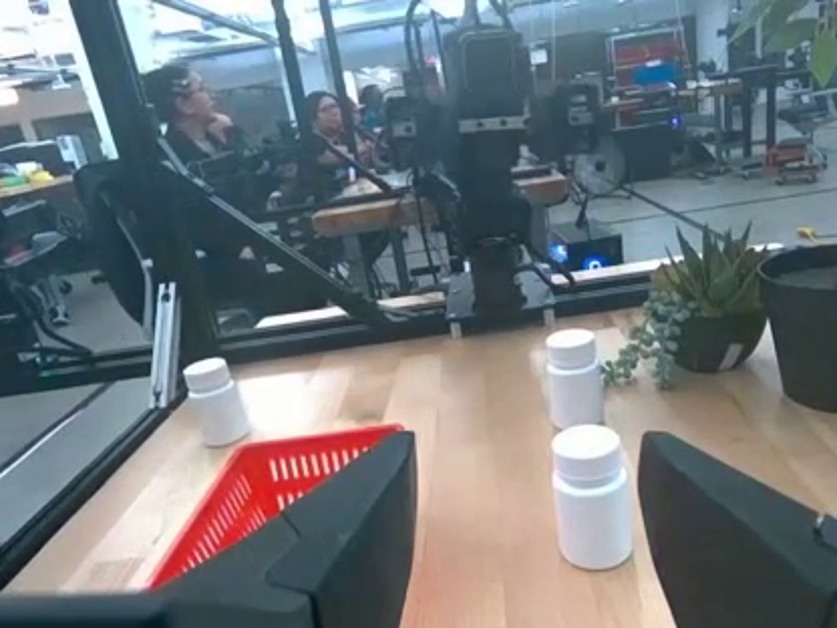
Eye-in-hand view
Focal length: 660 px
which way to slide the white cap at x=584, y=445 so it lines up with the gripper, left or right in the photo?
A. left B. right
Answer:
A
In the camera image, which side of the hand is the red basket at x=276, y=469 on: right or left?
A. right B. left
Answer:
B
Determine whether a 0.09 metres forward translation of the gripper moves the fingertips beyond the point level with the white cap at x=584, y=445.
A. No B. Yes
Answer:
A
